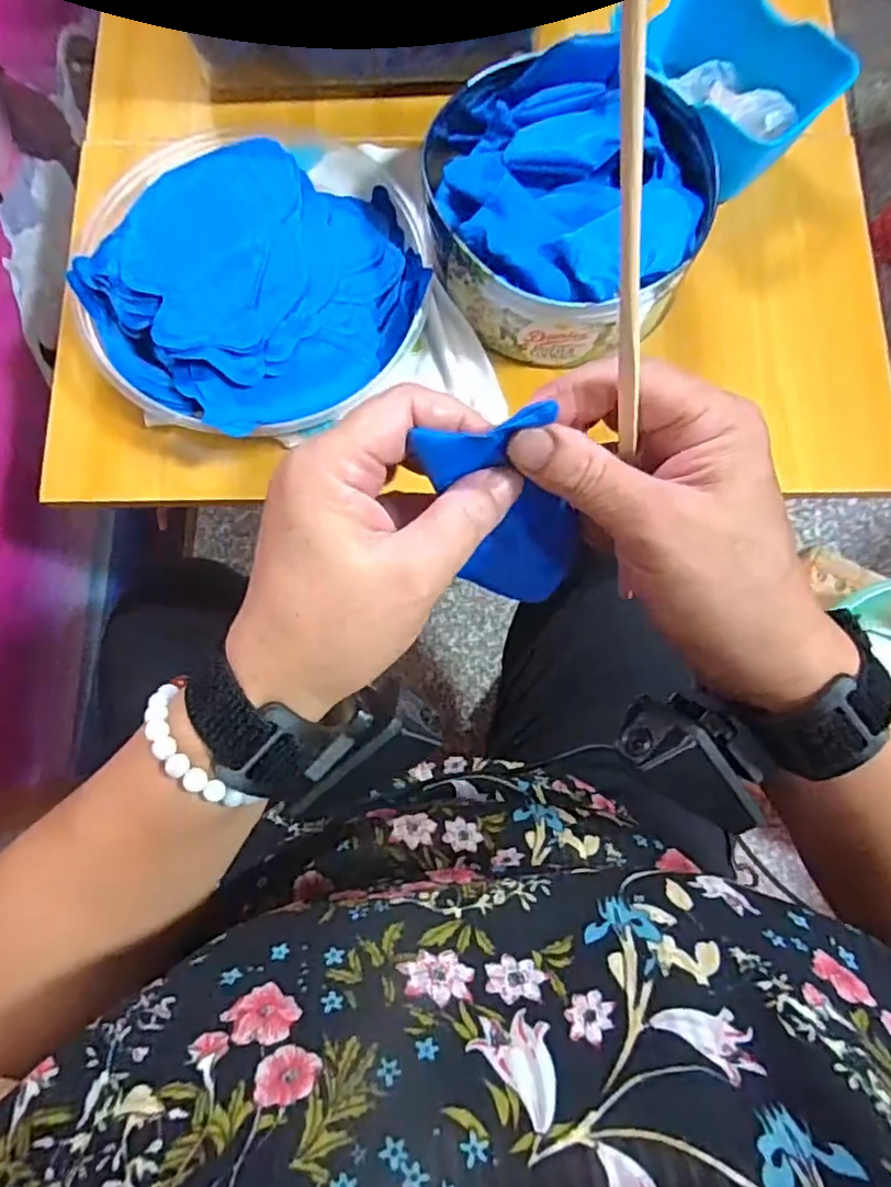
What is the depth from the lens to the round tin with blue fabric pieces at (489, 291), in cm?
43.2
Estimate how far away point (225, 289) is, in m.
0.42
